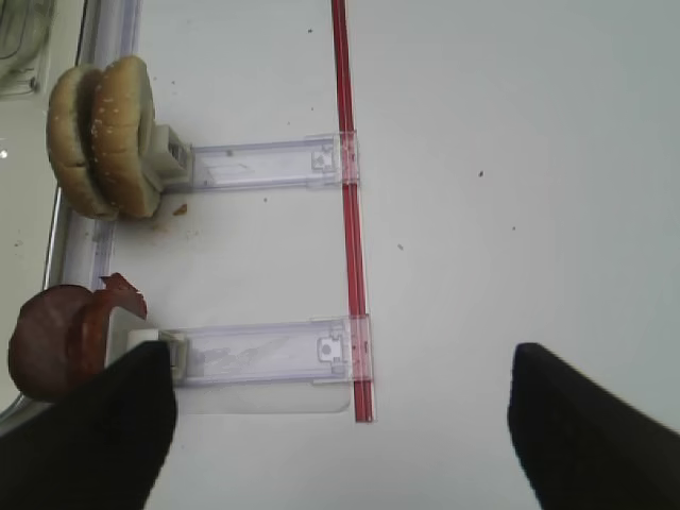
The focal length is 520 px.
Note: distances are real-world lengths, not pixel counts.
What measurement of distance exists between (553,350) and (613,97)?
0.19m

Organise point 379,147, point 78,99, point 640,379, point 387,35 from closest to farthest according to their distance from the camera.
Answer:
point 78,99
point 640,379
point 379,147
point 387,35

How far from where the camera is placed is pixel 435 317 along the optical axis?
31.7 cm

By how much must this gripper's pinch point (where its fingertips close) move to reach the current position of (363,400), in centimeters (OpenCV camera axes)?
(1.2, 6.0, 18.2)

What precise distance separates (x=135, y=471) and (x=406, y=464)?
21.8 centimetres

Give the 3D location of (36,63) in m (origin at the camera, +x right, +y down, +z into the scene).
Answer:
(-0.228, -0.131, 0.389)

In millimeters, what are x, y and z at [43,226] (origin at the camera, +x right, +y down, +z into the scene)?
(-200, -8, 348)

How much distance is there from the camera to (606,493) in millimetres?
80

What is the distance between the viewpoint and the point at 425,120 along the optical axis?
0.37 metres

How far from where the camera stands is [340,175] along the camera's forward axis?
0.35 metres

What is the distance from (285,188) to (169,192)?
7.9cm

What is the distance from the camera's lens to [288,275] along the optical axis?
0.33 metres

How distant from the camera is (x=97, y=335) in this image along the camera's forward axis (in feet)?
0.82

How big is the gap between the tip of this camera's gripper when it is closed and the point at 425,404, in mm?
196

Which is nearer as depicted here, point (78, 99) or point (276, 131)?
point (78, 99)

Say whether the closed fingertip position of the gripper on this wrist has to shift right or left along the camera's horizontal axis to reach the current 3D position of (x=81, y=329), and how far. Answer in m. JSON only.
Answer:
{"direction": "left", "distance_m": 0.129}

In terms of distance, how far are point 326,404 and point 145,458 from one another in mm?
207

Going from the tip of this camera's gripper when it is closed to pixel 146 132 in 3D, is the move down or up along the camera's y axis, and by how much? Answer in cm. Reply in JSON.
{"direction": "up", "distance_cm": 9.3}

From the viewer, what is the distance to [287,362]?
310mm

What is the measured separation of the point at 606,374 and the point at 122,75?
318 millimetres

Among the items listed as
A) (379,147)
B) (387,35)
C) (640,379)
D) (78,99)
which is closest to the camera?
(78,99)

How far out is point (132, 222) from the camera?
1.140 feet

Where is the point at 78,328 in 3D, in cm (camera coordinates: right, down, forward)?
(-13.3, 4.5, 26.2)

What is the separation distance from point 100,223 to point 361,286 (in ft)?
0.59

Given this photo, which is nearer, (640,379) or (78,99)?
(78,99)

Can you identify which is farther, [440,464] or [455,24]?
[455,24]

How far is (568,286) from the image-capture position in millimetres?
320
